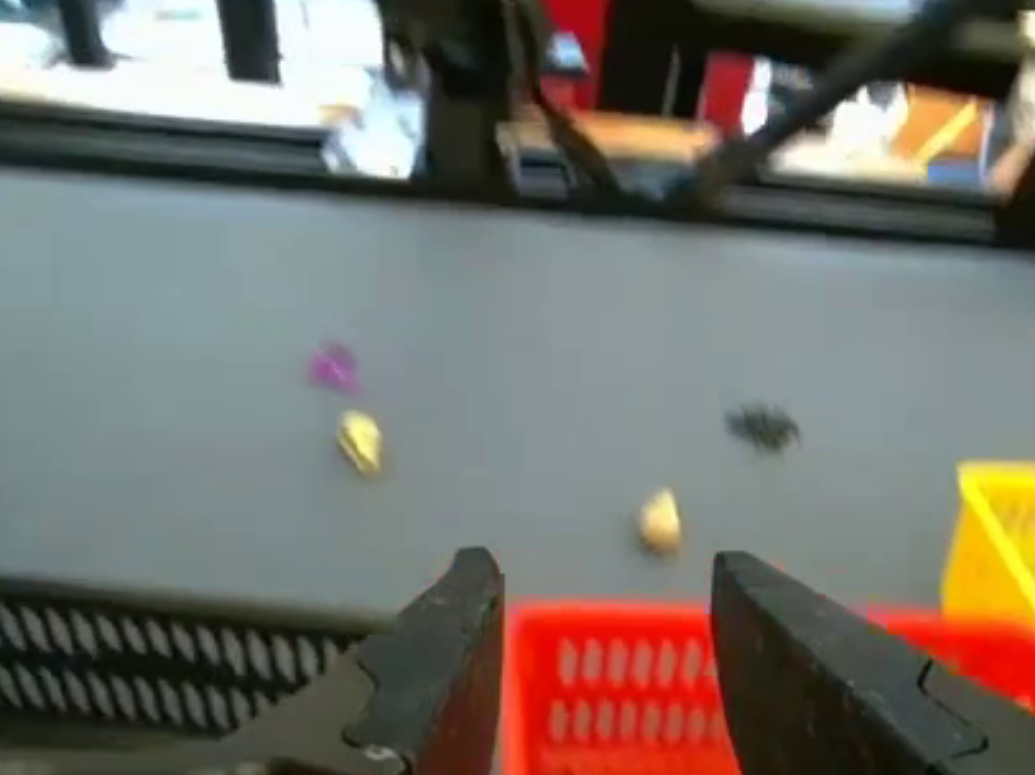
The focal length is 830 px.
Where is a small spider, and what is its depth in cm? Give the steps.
Position in the image: (758, 424)
Opposite edges: (726, 422), (799, 434)
Apparent size = √((799 - 726)² + (434 - 422)²) = 74 px
Real size ≈ 3.3 cm
Distance = focal length · real size / apparent size = 830 · 3.3 / 74 = 37.0 cm
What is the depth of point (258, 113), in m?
0.552
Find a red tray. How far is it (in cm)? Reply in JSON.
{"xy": [615, 725], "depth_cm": 24.5}
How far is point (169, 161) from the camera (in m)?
0.497
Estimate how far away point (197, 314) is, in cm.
40.5
